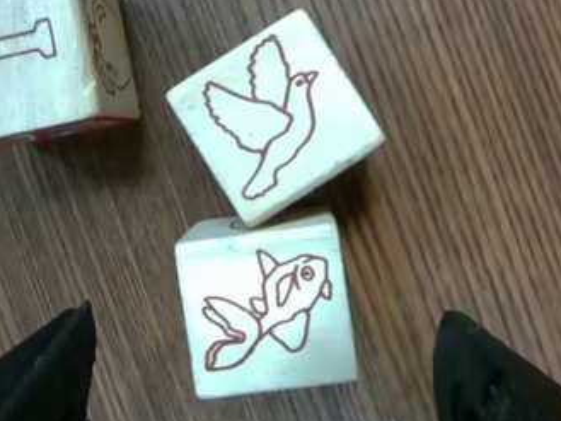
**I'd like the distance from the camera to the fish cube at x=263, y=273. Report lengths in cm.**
Somewhere near 9.8 centimetres.

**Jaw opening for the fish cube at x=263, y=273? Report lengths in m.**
About 0.029 metres, judging by the image.

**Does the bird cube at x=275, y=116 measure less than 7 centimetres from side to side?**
yes

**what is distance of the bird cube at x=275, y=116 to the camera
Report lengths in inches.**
Depth: 3.9 inches.

